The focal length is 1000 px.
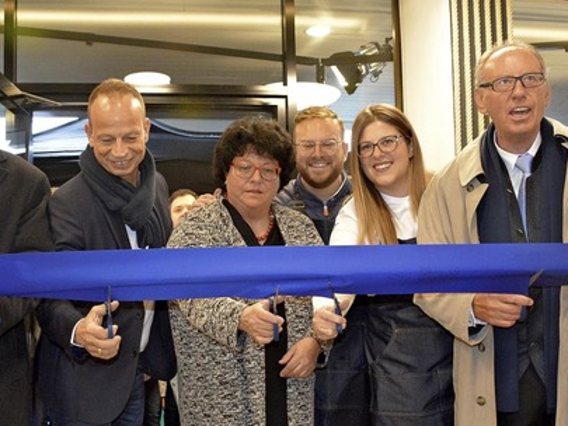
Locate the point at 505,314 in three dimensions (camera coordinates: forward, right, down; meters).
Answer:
(2.49, 0.55, 0.25)

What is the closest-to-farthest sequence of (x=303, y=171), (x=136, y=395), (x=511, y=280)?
(x=511, y=280) < (x=136, y=395) < (x=303, y=171)

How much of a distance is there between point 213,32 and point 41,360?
4276mm

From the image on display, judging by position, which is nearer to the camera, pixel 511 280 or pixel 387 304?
pixel 511 280

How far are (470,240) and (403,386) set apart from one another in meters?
0.45

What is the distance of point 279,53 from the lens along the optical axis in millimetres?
6673

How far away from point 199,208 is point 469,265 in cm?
108

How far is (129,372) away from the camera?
2765mm

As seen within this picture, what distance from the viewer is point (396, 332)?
114 inches

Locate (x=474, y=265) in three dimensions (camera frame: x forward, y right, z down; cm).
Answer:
(223, 42, 12)

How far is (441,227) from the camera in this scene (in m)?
2.81

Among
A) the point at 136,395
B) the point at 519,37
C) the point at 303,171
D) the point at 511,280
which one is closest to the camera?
the point at 511,280

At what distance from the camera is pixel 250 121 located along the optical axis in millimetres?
3121

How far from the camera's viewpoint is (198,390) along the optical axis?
2829 millimetres

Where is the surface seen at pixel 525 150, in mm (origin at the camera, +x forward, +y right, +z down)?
(2890, 693, -179)

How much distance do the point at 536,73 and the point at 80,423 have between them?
5.34 ft

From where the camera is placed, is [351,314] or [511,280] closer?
[511,280]

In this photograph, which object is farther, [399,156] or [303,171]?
[303,171]

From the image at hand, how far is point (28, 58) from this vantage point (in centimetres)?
642

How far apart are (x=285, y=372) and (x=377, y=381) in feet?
0.91

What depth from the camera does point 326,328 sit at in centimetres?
251

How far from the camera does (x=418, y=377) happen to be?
111 inches

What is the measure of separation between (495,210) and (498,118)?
0.95 feet
